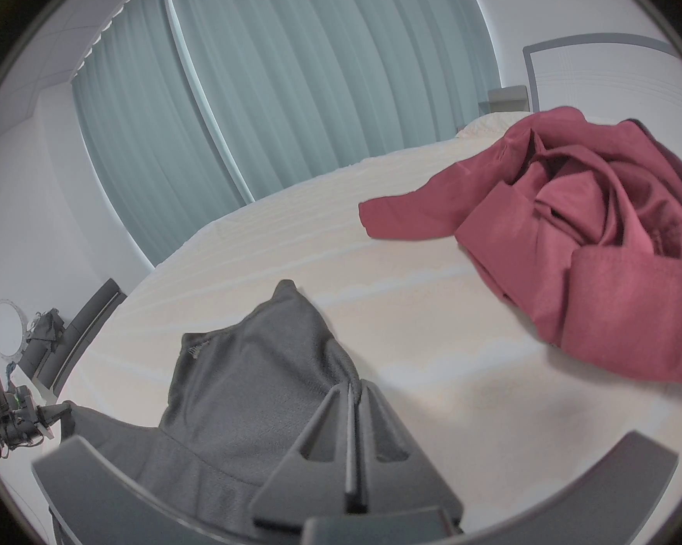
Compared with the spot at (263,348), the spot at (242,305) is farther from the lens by 8.2 cm.
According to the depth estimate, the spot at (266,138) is 111.0 cm from the camera.
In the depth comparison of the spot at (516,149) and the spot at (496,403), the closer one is the spot at (496,403).
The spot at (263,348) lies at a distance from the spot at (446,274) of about 14.8 cm.
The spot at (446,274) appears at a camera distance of 14.5 cm.
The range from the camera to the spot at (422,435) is 7.2 cm.
